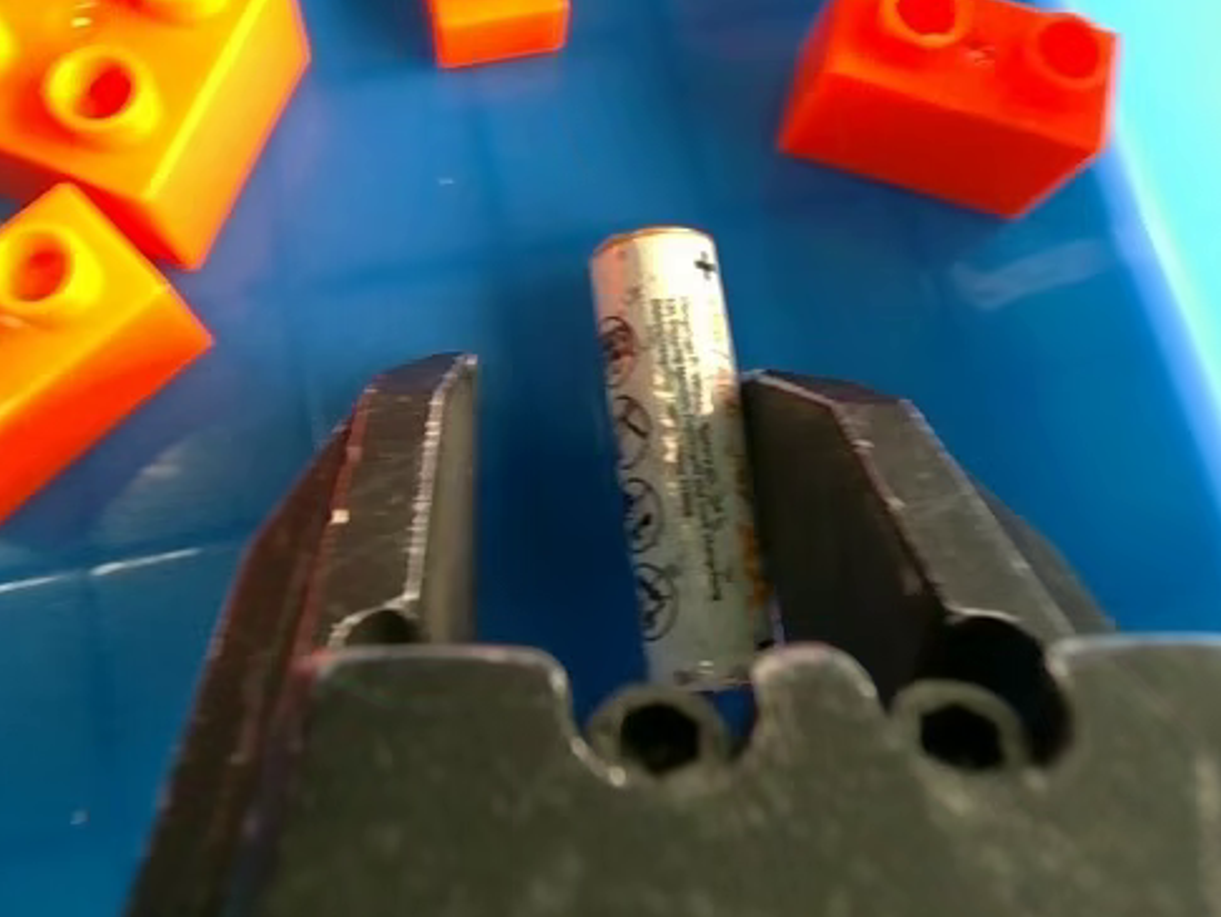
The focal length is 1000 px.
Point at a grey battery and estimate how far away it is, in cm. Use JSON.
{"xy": [664, 476], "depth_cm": 10.7}
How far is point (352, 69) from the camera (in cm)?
11.9
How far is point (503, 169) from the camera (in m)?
0.116
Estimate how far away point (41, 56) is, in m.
0.097
